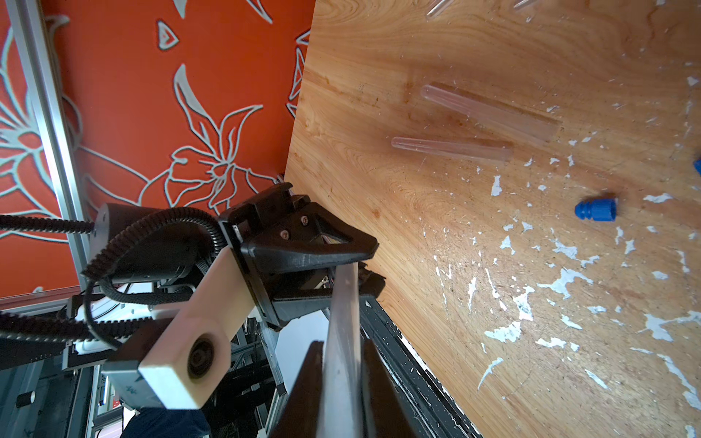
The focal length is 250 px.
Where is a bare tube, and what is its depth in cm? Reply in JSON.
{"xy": [524, 126], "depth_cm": 22.8}
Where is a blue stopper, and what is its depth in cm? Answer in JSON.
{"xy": [600, 208], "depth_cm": 18.3}
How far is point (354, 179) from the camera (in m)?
0.433
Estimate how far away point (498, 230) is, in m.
0.251
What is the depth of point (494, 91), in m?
0.249
